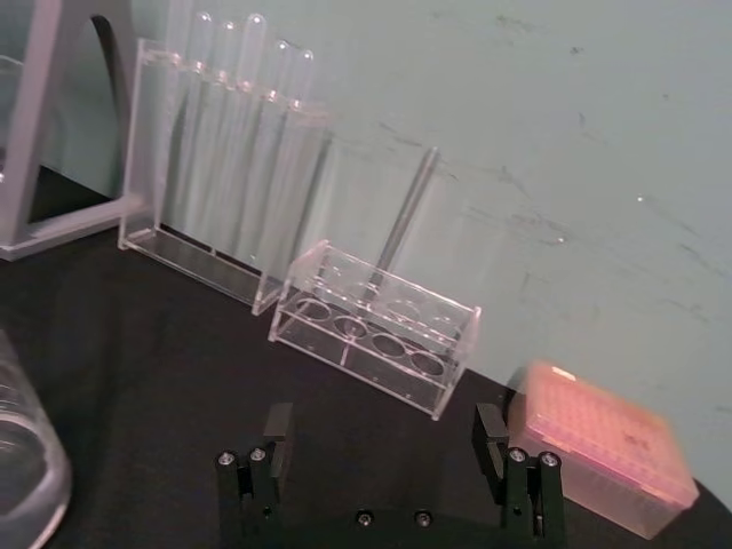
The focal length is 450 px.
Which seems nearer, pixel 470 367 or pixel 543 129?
pixel 543 129

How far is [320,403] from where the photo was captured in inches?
13.27

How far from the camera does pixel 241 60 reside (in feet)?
1.130

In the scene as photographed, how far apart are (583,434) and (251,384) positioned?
0.242 meters

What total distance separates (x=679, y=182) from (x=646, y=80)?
0.254 ft

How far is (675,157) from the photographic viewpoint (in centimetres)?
32.2

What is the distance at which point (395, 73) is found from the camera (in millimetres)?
364

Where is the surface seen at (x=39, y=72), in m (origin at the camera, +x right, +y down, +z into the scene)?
(-0.237, -0.148, 0.326)

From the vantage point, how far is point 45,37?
321 millimetres

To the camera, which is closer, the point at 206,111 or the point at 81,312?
the point at 81,312

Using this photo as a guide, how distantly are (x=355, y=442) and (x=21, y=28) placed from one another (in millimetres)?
539

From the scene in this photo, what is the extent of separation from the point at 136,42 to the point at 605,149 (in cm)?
39.6

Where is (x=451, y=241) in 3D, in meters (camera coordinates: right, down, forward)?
(0.078, -0.029, 0.399)

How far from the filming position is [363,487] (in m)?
0.292

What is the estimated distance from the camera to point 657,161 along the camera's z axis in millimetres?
327

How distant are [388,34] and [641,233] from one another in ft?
0.828

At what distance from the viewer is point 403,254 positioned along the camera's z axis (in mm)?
417

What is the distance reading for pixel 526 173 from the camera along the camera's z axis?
359 mm

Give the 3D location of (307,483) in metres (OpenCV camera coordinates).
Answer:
(-0.035, 0.131, 0.282)

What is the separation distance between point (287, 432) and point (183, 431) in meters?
0.164
